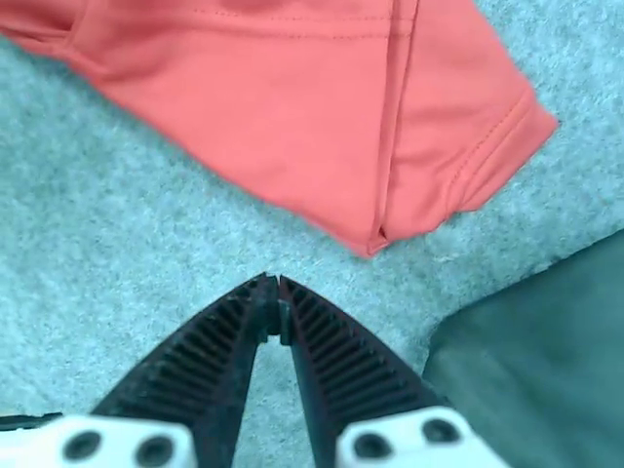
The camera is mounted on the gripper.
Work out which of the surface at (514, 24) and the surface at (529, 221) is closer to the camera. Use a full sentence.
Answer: Comparing the surface at (514, 24) and the surface at (529, 221), the smaller distance from the camera belongs to the surface at (514, 24).
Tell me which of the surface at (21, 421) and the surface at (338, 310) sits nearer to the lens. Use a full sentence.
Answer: Between the surface at (21, 421) and the surface at (338, 310), the one that comes first in depth is the surface at (338, 310).
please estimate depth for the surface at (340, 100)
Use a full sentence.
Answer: Measured from the camera, the surface at (340, 100) is 0.18 meters away.
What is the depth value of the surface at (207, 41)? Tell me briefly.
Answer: The surface at (207, 41) is at a depth of 0.17 meters.
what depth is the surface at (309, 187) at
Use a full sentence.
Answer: From the lens, the surface at (309, 187) is about 0.19 meters away.
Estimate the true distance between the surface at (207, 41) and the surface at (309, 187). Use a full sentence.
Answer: The distance from the surface at (207, 41) to the surface at (309, 187) is 0.07 meters.
